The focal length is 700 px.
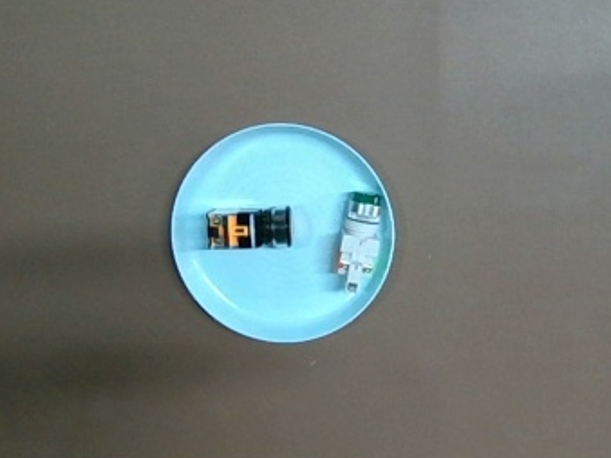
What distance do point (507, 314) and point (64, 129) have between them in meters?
0.41

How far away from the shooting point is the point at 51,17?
1.912ft

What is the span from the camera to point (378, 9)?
565mm

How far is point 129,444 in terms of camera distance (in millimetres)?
646

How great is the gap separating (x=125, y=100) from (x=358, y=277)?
240mm

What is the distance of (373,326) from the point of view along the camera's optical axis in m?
0.61

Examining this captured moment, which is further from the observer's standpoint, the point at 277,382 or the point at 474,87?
the point at 277,382

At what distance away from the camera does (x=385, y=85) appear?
57.6cm

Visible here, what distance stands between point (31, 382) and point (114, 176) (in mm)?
203

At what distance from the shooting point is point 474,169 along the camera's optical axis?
583 mm

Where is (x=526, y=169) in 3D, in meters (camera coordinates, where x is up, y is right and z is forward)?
(0.050, 0.187, 0.580)

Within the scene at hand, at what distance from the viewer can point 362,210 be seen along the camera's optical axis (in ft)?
1.87

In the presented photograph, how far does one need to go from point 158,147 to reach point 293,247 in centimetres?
13.9

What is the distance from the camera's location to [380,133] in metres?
0.58

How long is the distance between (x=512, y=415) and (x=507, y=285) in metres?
0.12

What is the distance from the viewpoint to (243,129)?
23.21 inches

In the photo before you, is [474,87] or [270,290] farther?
[270,290]

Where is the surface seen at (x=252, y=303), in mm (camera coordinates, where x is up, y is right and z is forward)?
(-65, -45, 612)

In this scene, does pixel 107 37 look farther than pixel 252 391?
No

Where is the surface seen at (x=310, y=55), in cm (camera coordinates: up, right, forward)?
(14.0, 0.5, 57.5)

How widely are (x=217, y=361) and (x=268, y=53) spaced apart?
26.8 cm
